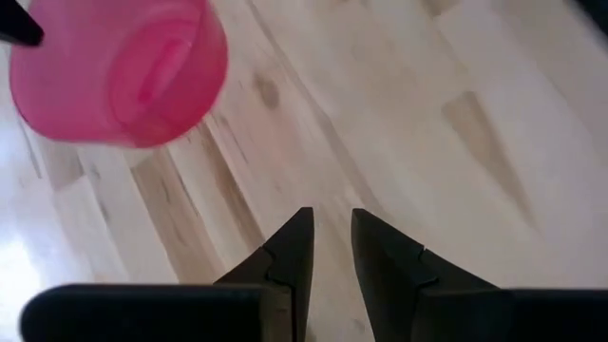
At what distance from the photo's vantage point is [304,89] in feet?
0.91

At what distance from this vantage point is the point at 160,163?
0.954ft

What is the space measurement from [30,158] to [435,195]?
0.40 meters

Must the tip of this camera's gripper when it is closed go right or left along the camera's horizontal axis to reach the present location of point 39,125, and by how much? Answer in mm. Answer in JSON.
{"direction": "left", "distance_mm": 147}

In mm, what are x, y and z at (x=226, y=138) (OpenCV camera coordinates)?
(-73, -34, 283)

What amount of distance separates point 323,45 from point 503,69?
154 mm

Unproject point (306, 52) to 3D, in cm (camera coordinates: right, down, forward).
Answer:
(0.0, -11.2, 28.2)

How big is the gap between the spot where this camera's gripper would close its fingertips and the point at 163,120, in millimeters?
101

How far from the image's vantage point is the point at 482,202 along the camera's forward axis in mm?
243

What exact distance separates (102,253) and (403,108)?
0.31m

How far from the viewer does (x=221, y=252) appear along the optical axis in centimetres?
27.1

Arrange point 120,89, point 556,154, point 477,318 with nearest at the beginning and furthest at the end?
point 477,318 → point 120,89 → point 556,154

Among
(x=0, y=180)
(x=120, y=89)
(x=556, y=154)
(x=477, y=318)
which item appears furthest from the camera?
(x=0, y=180)

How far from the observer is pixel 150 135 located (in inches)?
6.12

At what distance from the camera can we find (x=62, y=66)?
181mm

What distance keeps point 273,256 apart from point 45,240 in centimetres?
34.3

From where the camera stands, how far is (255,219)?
27.0 cm

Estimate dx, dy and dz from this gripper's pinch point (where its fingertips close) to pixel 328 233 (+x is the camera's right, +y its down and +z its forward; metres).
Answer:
(0.008, 0.030, 0.149)

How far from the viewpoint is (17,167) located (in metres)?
0.32

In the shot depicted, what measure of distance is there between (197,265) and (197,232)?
2.9 centimetres

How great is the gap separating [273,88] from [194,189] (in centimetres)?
11.7

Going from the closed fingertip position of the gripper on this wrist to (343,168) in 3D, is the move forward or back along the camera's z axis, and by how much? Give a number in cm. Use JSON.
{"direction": "forward", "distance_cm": 15.4}

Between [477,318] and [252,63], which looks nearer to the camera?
[477,318]

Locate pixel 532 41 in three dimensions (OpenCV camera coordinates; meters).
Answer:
(0.187, -0.111, 0.252)

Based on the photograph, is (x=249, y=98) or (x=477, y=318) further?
(x=249, y=98)

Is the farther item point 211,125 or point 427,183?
point 211,125

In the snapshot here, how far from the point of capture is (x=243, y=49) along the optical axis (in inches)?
11.48
